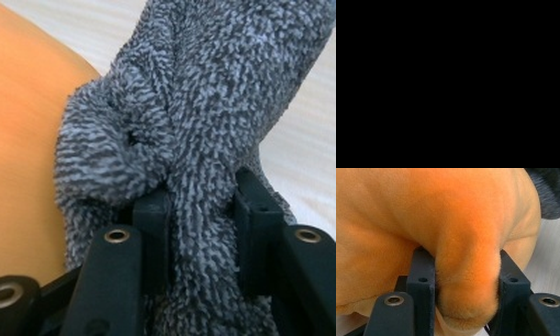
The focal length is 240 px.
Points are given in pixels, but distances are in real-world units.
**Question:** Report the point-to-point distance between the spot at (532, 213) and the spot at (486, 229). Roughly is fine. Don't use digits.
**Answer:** forty millimetres

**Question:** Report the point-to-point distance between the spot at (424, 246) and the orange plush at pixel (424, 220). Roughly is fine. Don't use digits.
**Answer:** thirteen millimetres

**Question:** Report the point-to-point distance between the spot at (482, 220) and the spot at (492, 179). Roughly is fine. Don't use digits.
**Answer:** fourteen millimetres

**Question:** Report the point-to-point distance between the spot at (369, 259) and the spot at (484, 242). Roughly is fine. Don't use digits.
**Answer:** forty-seven millimetres

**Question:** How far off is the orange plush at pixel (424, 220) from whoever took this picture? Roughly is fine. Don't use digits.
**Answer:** eighty-one millimetres

